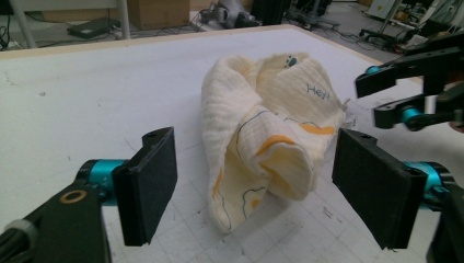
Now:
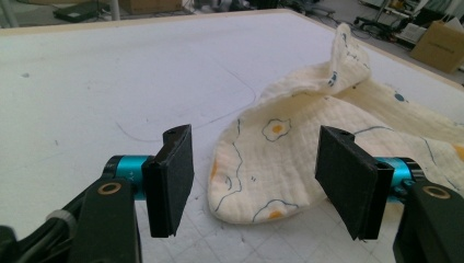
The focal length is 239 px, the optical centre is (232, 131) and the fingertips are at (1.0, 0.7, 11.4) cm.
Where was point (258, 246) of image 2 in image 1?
[258, 259]
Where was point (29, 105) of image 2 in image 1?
[45, 123]
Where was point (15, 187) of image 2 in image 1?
[31, 201]
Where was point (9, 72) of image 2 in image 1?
[27, 92]
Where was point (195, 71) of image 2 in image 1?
[199, 88]
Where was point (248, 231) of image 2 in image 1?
[248, 244]
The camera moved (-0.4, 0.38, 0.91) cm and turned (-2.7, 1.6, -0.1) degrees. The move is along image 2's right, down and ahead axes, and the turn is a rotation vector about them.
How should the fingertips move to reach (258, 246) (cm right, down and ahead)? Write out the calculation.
Match in image 1: (258, 259)
Lens distortion: small
Corrected for the turn = (258, 259) rotated by (2.7, -1.6, 0.1) degrees = (251, 245)
Shift in x = 251 - 258 = -7 px, too small to triangulate
Depth: about 14.2 cm
Right of the camera = (x - centre x) * depth / focal length = (258 - 232) * 14.2 / 239 = 1.5 cm
Down from the camera = (y - centre y) * depth / focal length = (246 - 131) * 14.2 / 239 = 6.8 cm
Offset = (right, down, depth) - fingertips = (1.5, 6.8, 14.2) - (1.0, 0.7, 11.4) = (0.5, 6.1, 2.8) cm
Between the fingers? no
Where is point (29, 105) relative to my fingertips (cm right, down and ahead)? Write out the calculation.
Match in image 1: (45, 123)
Lens distortion: small
Corrected for the turn = (45, 123) rotated by (2.7, -1.6, 0.1) degrees = (33, 111)
Shift in y = 111 - 105 = 6 px, too small to triangulate
Depth: about 19.3 cm
Right of the camera: about -16.7 cm
Down from the camera: about -2.1 cm
Offset = (right, down, depth) - fingertips = (-16.7, -2.1, 19.3) - (1.0, 0.7, 11.4) = (-17.7, -2.8, 7.9) cm
Between the fingers? no
